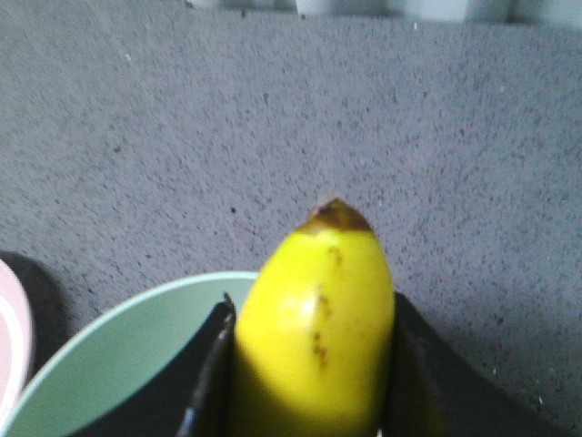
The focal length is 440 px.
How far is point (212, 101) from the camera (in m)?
0.401
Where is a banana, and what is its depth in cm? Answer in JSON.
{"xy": [314, 328], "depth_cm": 8.7}
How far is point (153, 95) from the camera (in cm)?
41.7
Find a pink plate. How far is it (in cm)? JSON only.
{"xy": [16, 334], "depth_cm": 29.3}
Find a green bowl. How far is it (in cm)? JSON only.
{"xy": [128, 345], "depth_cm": 22.1}
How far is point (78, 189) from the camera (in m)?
0.371
